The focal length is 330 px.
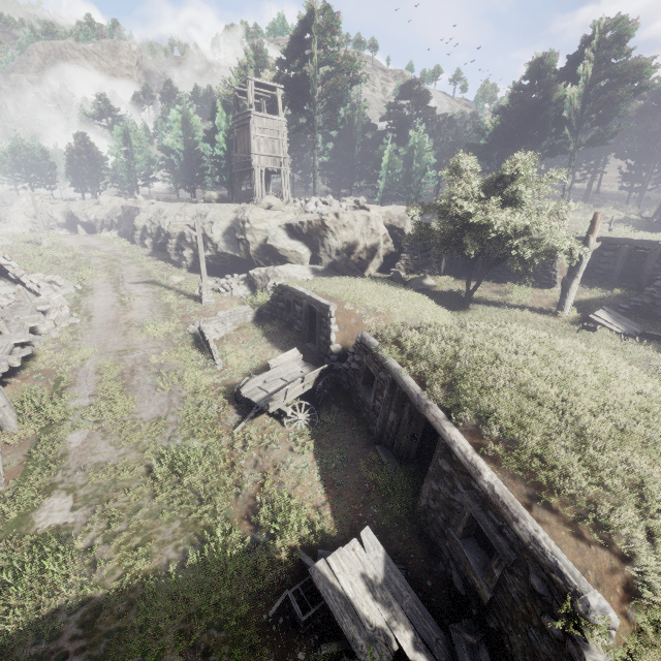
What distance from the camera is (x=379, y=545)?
6.78 meters

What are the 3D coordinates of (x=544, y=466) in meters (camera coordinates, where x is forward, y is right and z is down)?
(5.95, 3.86, 2.44)

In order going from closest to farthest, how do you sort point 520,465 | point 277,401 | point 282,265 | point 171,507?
point 520,465 < point 171,507 < point 277,401 < point 282,265

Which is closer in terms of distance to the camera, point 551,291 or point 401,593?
point 401,593

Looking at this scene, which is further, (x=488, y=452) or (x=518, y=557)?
(x=488, y=452)

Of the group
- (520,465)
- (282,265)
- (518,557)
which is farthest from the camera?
(282,265)

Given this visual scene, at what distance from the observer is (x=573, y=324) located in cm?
1538

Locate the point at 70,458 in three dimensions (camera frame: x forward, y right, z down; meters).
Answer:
(9.17, -7.21, 3.54)

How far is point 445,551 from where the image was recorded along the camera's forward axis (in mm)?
7191

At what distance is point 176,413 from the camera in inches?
432

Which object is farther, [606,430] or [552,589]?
[606,430]

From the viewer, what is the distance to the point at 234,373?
13.4m

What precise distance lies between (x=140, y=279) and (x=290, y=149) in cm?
3106

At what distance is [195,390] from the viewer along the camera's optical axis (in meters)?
12.2

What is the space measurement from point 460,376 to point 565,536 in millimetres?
3801

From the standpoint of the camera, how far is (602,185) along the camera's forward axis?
234 feet

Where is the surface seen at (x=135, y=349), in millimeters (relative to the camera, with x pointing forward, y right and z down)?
(14367, -8463, 831)

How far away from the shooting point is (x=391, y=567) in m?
6.58

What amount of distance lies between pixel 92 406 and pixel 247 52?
126ft

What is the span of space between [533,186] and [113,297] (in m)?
22.1

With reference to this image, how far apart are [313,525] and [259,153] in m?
27.2

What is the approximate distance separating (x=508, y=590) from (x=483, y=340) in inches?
248

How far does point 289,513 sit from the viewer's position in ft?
25.2
